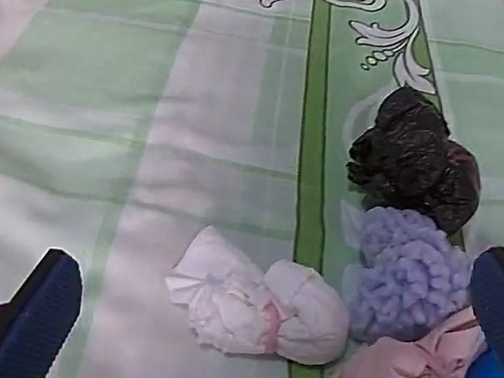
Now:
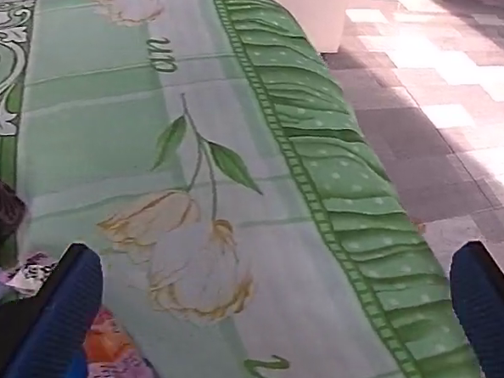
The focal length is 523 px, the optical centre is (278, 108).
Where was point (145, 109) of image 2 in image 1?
out of view
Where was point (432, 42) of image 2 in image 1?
out of view
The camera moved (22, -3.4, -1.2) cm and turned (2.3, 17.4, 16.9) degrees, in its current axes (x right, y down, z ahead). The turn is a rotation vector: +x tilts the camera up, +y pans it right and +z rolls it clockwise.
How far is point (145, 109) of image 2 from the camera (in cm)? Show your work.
Match in image 1: out of view, so can't triangulate
Depth by eye ~ 44.3 cm
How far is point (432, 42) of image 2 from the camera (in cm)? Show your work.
Match in image 1: out of view, so can't triangulate
Depth by eye ~ 180.9 cm
